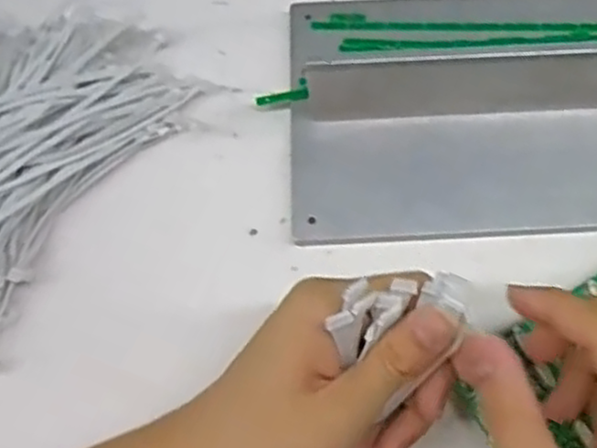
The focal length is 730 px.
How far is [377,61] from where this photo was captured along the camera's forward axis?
33.6 centimetres

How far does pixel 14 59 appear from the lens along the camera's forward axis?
40.2 cm

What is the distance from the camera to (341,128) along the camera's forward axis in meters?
0.37

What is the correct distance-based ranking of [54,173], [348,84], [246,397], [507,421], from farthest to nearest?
[54,173], [348,84], [246,397], [507,421]

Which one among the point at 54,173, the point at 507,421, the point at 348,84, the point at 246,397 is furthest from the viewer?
the point at 54,173

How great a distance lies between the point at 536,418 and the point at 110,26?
290 millimetres

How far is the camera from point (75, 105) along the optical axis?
38.3 centimetres

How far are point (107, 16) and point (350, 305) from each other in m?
0.23

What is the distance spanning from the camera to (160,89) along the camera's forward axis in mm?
392

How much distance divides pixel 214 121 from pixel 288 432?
0.17 metres

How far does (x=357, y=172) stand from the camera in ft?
1.21

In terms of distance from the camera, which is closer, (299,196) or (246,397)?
(246,397)

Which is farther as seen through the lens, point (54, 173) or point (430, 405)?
point (54, 173)

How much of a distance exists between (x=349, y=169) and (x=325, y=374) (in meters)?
0.12

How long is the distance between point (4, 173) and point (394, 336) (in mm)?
208

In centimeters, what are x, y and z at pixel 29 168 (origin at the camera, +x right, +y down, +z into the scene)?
(-13.0, -2.8, 37.3)

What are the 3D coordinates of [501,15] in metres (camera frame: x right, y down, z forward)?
(0.115, -0.118, 0.399)

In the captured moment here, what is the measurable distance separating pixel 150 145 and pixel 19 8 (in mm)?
122

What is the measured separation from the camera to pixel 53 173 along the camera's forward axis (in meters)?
0.38

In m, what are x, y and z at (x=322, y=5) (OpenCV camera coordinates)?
(0.014, -0.123, 0.407)

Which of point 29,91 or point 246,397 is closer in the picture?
point 246,397

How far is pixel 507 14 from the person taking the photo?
1.306ft

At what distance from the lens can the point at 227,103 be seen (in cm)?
39.5
